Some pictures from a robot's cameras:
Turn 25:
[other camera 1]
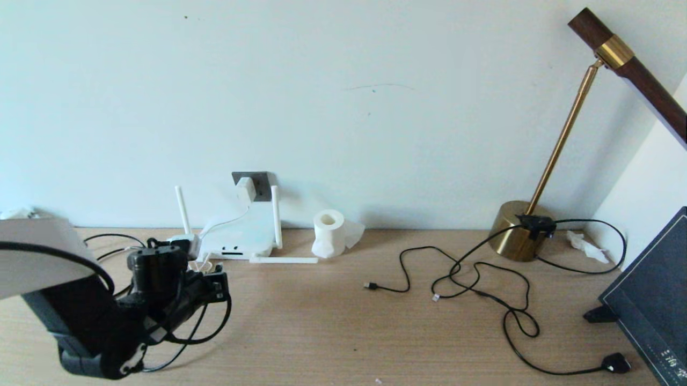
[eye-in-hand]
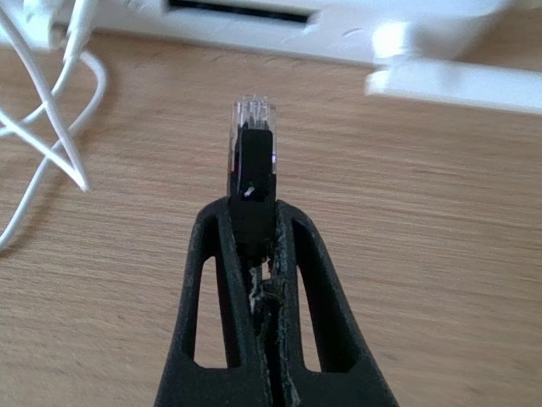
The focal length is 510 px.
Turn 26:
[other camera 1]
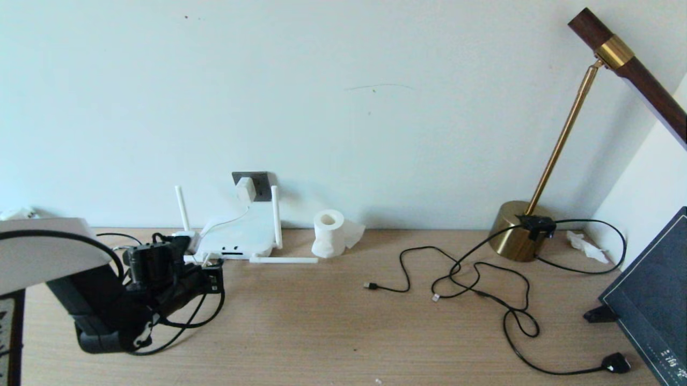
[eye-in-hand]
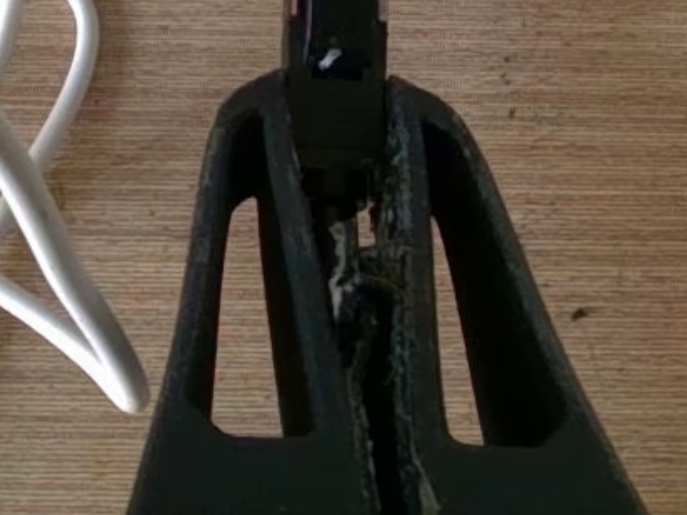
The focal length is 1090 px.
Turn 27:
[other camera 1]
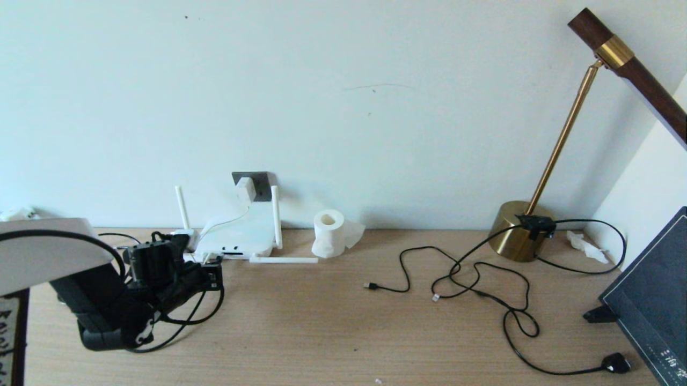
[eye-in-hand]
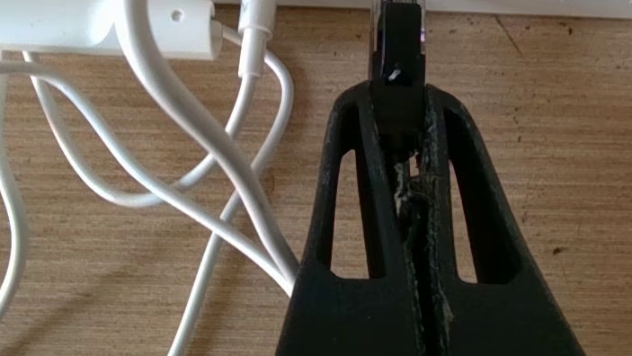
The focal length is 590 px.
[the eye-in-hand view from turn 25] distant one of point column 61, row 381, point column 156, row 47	point column 156, row 47
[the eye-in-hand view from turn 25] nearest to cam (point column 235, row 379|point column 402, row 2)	point column 235, row 379
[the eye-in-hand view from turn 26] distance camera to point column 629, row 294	0.15 m
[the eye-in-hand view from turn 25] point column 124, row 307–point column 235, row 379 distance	0.10 m
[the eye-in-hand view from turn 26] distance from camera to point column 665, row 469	0.15 m
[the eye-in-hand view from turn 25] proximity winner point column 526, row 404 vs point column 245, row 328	point column 245, row 328
